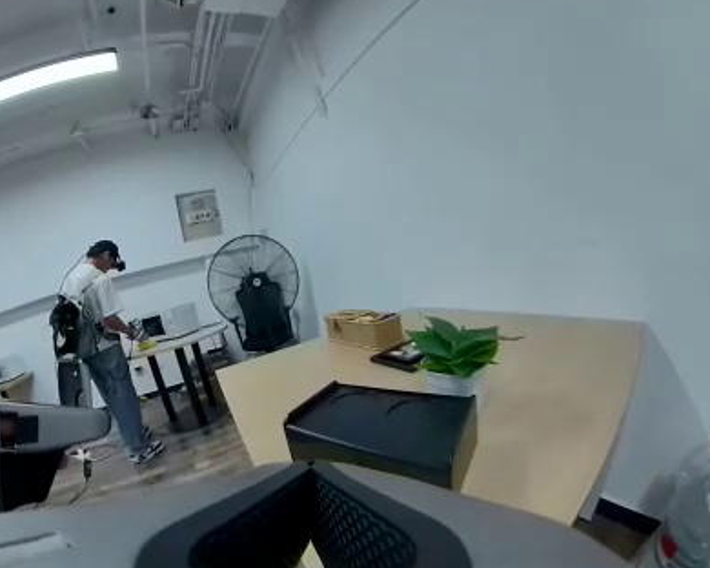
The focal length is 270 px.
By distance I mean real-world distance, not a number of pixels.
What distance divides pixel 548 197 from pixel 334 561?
1043 millimetres

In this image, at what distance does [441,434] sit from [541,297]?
0.82m

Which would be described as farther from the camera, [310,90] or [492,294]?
[310,90]

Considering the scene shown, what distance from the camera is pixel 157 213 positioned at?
8.125ft

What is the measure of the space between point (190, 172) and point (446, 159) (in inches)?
109.54

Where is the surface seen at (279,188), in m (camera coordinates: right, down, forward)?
(-0.675, -0.896, 2.447)

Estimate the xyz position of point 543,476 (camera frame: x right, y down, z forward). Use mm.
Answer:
(236, 217, 251)

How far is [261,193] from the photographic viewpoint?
2.81m

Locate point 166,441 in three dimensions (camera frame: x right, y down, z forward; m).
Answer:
(-1.408, 1.157, 1.544)

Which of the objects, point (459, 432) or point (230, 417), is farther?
point (230, 417)

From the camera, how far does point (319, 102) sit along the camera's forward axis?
65.98 inches

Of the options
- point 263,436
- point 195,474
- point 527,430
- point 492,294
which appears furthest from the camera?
point 195,474

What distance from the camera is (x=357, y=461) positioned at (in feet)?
0.94

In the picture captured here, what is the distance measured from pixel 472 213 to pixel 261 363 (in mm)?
976

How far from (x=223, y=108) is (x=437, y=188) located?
2772mm

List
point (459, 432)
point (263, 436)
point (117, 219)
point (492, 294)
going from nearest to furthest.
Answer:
point (459, 432)
point (263, 436)
point (492, 294)
point (117, 219)

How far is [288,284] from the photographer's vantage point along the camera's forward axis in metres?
2.60

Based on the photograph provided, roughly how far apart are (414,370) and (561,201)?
0.71 metres

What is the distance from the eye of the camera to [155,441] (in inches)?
57.29

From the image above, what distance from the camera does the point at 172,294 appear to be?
256.5cm

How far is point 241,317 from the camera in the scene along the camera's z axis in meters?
2.41

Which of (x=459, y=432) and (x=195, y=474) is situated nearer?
(x=459, y=432)

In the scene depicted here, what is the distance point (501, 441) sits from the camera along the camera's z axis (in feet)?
1.09
